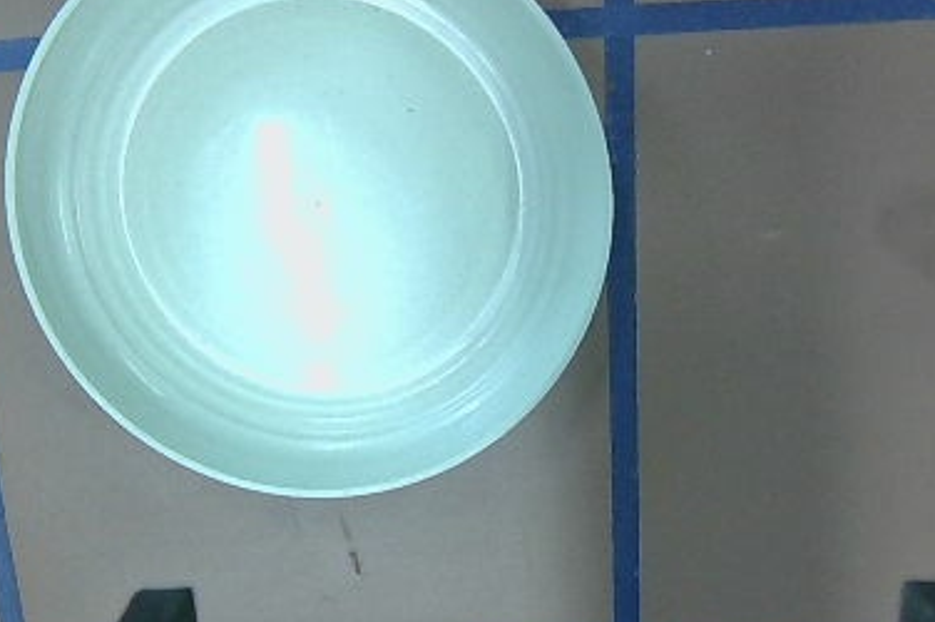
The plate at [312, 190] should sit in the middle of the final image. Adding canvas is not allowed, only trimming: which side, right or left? Right.
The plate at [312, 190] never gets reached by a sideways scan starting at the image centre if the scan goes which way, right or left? Right.
